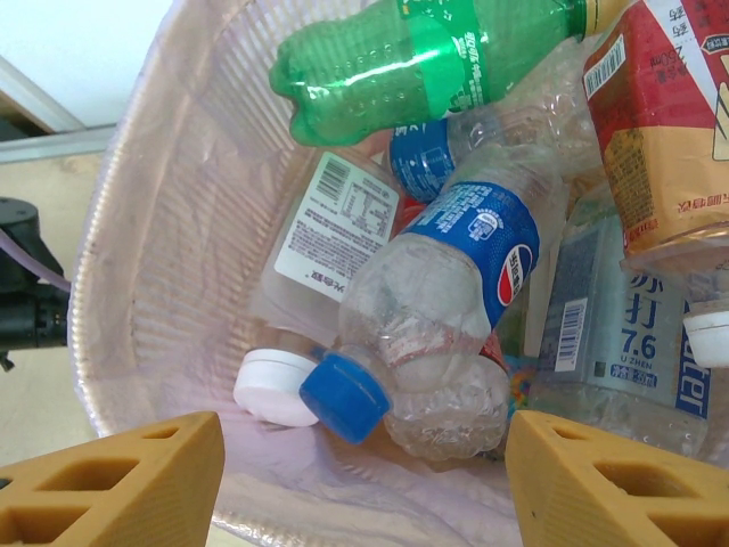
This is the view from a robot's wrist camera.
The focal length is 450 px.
Prompt: Say which is nearer to the lens: the spot at pixel (572, 480) or the spot at pixel (170, 264). Reply in plain English.
Response: That would be the spot at pixel (572, 480).

Prompt: In the actual world, the spot at pixel (109, 441) is how far from the blue-capped bottle seen at (444, 275), in m? Round it. Reply in plain English.
Response: They're about 0.12 m apart.

Prompt: Is the spot at pixel (136, 307) more than 0.07 m from where the picture was taken?
Response: Yes

Prompt: Depth of the spot at pixel (424, 267) from the viewer, in m? Round it. Reply in plain English.
Response: The camera is 0.17 m from the spot at pixel (424, 267).

Prompt: Which is at a greater distance from the camera, the spot at pixel (109, 441) or the bin seen at (171, 251)? Reply in plain English.
Response: The bin seen at (171, 251) sits farther back.

Prompt: How far is the blue-capped bottle seen at (444, 275) from where the picture was taken, in m? Round it. Reply in plain English.
Response: Somewhere near 0.17 m.

Prompt: The spot at pixel (375, 361) is how far from the camera, in m? Round it. Reply in plain English.
Response: Depth: 0.16 m.

Prompt: Range to the spot at pixel (277, 18), in m? Round it. Reply in plain English.
Response: Estimated at 0.22 m.

